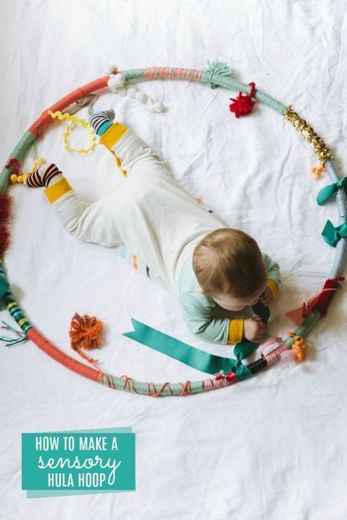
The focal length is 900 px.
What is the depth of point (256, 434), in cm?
187.8
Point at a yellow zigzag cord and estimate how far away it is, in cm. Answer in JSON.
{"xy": [71, 128], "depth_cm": 232.7}
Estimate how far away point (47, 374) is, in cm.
201.6
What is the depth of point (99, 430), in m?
1.945
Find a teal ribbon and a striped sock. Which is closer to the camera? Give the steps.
Teal ribbon: at (196, 353), depth ≈ 197.0 cm
Striped sock: at (43, 176), depth ≈ 219.7 cm
Comparison: 197.0 < 219.7
Answer: teal ribbon
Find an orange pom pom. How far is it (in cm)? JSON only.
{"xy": [85, 334], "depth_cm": 202.5}
